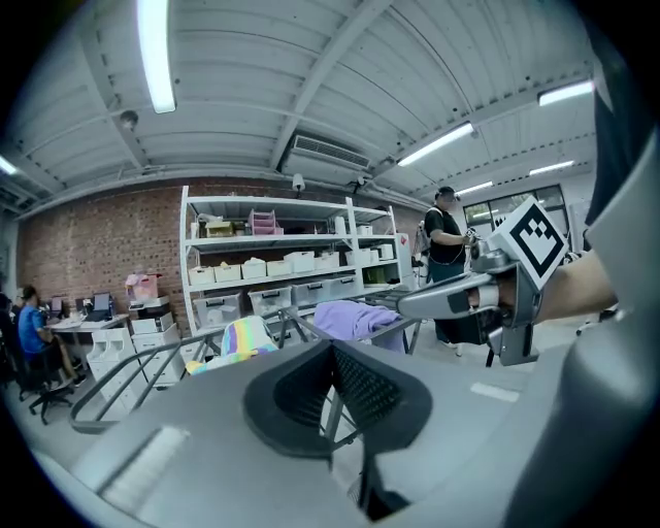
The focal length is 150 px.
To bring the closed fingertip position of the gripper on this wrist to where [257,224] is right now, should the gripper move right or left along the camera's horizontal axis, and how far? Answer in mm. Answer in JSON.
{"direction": "left", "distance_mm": 727}

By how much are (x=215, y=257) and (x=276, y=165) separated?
1597mm

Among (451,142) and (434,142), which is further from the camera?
(451,142)

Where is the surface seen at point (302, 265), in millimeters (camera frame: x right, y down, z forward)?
(-277, 10, 1615)

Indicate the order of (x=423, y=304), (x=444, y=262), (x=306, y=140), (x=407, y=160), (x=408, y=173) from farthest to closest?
1. (x=408, y=173)
2. (x=407, y=160)
3. (x=306, y=140)
4. (x=444, y=262)
5. (x=423, y=304)

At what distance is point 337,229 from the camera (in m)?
2.033

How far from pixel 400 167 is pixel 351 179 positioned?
1189 mm

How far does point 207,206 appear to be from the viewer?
4.367 feet

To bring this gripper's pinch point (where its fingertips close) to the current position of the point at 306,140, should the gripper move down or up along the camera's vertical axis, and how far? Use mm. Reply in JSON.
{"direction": "up", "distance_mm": 1584}

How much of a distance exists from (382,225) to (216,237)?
3.133 meters

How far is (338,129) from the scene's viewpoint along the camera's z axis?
59.39 inches

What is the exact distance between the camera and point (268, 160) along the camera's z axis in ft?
7.020

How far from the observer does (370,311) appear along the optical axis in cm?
46.2

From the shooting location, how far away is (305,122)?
152.6 cm

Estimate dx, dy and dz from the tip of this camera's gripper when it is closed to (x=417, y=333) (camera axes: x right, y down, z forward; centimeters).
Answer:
(28.6, 17.8, 34.6)

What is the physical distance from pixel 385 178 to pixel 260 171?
8.815 feet

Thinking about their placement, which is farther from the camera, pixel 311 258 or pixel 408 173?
pixel 408 173

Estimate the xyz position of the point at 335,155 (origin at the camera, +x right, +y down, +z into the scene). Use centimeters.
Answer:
(9.3, -154.5, 192.8)

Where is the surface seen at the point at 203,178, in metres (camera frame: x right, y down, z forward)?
(-1.752, -1.201, 1.661)

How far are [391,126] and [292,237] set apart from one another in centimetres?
206.0

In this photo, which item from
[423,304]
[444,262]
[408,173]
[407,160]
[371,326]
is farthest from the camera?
[408,173]

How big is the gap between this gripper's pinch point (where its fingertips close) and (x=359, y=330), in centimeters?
34.6

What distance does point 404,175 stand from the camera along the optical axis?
306.8cm

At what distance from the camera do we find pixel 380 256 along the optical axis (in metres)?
2.513

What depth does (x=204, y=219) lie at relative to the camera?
121.0cm

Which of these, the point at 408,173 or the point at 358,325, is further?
the point at 408,173

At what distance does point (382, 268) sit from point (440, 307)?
273.8cm
